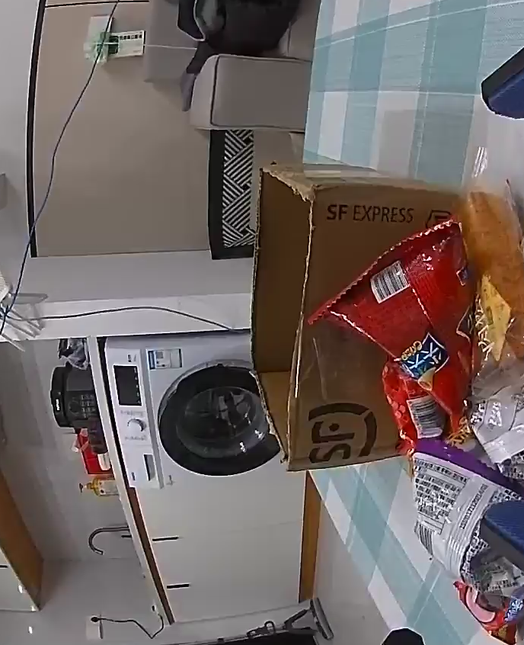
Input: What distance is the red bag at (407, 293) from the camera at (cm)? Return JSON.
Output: {"result_cm": 23}
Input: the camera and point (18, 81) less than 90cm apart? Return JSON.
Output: {"result": false}
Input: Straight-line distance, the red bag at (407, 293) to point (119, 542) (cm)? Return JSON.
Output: {"result_cm": 377}
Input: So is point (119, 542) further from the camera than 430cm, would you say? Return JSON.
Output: {"result": false}
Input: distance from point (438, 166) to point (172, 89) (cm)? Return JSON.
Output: {"result_cm": 221}
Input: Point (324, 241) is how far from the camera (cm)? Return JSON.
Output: {"result_cm": 28}
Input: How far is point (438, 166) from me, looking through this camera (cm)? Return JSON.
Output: {"result_cm": 33}
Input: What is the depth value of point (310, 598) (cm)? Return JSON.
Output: {"result_cm": 292}
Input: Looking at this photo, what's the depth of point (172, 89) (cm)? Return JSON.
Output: {"result_cm": 217}
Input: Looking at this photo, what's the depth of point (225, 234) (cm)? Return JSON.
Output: {"result_cm": 239}
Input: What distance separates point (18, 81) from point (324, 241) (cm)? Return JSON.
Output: {"result_cm": 267}
